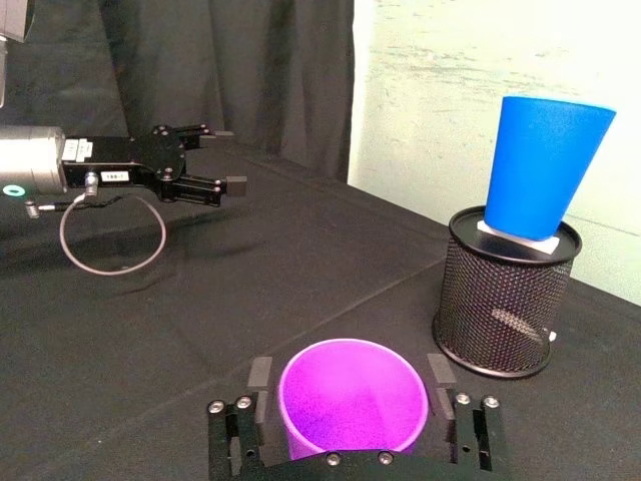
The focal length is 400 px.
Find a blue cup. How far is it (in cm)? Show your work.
Position in the image: (541, 165)
Endpoints: (537, 239), (559, 102)
Apparent size = sqrt((559 - 537)^2 + (239 - 102)^2) = 139 px
True size ≈ 8.2 cm
Depth = focal length * true size / apparent size = 400 * 8.2 / 139 = 23.6 cm
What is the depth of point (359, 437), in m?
0.17
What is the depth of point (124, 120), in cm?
72.7
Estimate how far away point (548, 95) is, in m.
0.63
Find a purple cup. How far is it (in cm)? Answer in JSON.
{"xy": [353, 396], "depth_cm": 17.1}
